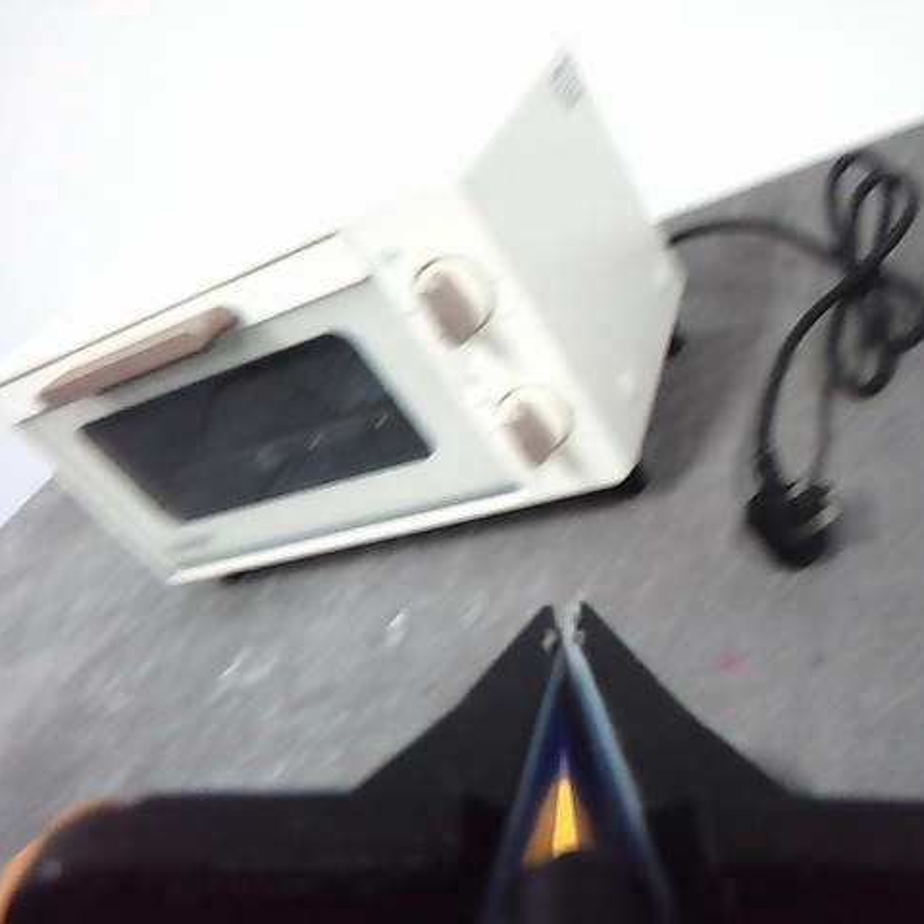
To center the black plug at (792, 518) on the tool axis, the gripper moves 96 mm right and 83 mm down.
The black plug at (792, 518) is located 251 mm from the end effector's fingertips.
